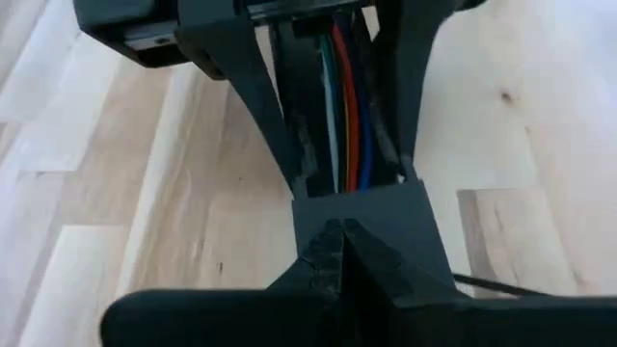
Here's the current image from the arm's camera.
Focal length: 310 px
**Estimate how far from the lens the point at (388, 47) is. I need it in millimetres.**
approx. 124 millimetres

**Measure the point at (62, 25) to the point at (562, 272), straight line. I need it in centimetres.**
approx. 32.8 centimetres

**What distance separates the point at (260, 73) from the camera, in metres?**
approx. 0.119 metres

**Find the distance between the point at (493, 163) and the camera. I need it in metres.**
approx. 0.153 metres

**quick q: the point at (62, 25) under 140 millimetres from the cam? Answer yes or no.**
no

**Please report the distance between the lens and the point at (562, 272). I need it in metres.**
approx. 0.132 metres

